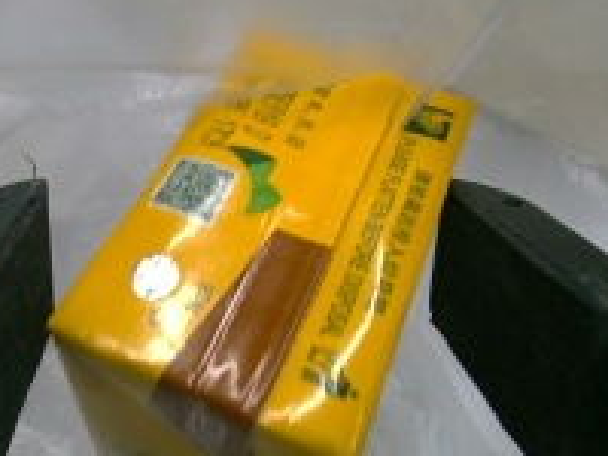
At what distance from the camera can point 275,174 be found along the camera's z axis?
9.0 centimetres

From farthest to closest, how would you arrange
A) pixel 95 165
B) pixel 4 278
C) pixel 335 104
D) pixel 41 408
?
pixel 95 165, pixel 41 408, pixel 335 104, pixel 4 278

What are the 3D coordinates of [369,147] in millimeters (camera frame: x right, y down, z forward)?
(10, -13, 112)

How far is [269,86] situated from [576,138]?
155 mm

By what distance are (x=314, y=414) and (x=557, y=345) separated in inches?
1.19

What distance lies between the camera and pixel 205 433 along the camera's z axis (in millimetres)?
79

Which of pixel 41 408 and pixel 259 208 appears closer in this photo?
pixel 259 208

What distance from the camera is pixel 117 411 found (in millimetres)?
85

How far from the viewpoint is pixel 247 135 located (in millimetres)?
94

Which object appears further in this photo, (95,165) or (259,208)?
(95,165)

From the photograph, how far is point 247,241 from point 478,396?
5.20 inches

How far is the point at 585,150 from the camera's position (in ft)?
0.805

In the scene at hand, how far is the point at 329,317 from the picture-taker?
0.261 feet

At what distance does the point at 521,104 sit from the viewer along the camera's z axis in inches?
9.64

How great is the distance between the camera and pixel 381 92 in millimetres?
124

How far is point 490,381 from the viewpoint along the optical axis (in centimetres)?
9.7

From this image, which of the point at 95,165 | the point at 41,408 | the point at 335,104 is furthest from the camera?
the point at 95,165

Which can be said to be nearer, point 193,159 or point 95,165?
point 193,159

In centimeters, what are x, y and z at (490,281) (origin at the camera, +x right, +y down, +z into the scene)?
(2.4, 0.7, 9.3)

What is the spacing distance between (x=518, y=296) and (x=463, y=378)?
0.116m

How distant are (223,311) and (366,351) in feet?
0.083

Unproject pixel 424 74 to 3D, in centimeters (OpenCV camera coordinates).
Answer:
(2.1, -2.8, 12.6)

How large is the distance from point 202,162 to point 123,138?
14.6 cm
